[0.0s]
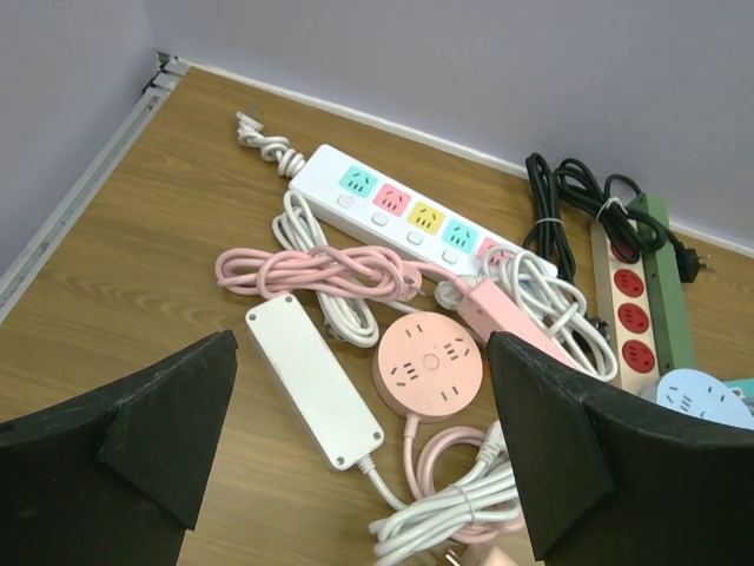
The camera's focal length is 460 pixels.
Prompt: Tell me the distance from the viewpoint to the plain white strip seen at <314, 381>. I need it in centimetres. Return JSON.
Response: {"value_cm": 38.7}

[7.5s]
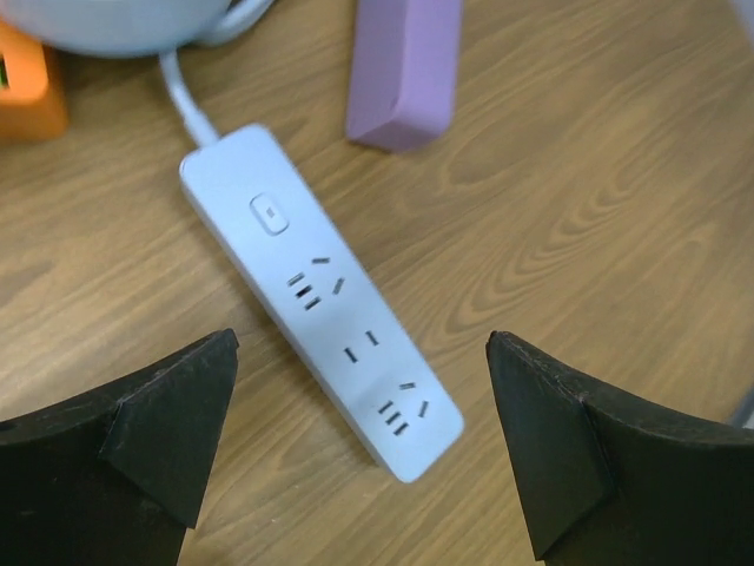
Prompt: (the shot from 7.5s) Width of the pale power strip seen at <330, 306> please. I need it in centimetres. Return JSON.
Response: {"value_cm": 4.5}

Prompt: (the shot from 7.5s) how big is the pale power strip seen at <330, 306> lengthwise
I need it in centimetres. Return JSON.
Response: {"value_cm": 17.2}

